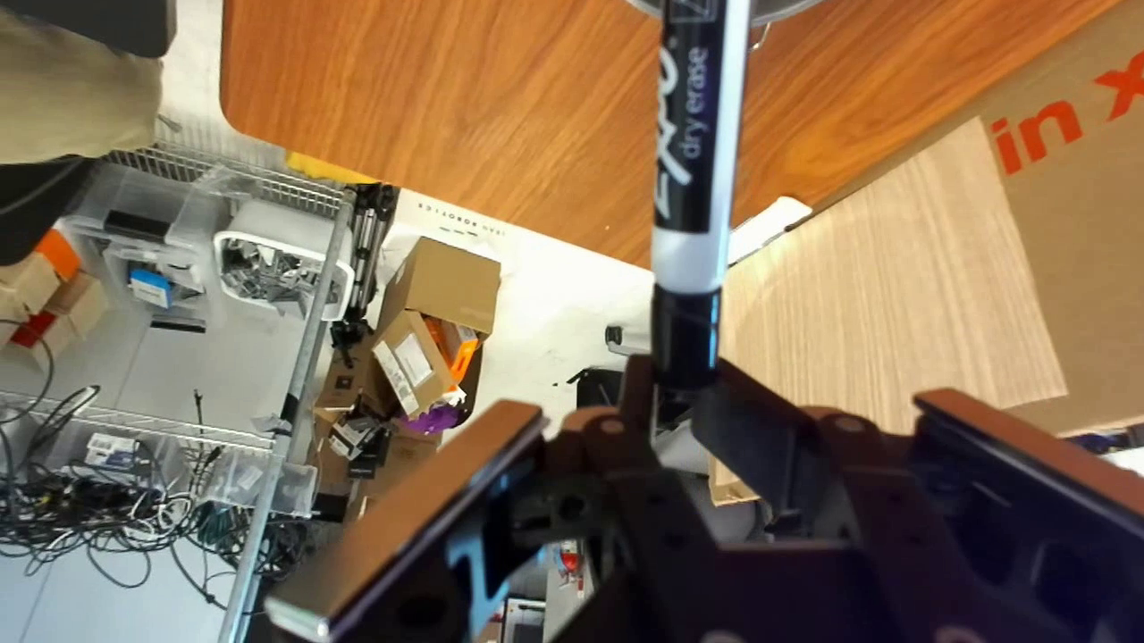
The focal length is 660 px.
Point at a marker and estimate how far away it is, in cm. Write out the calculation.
Position in the image: (709, 141)
Opposite edges: (654, 189), (733, 197)
Span in the image = √((733 - 654)² + (197 - 189)²) = 79 px
Real span ≈ 1.6 cm
Depth = focal length · real span / span in the image = 660 · 1.6 / 79 = 13.4 cm
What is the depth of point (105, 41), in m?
0.363
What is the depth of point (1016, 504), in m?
0.106
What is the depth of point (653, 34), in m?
0.314
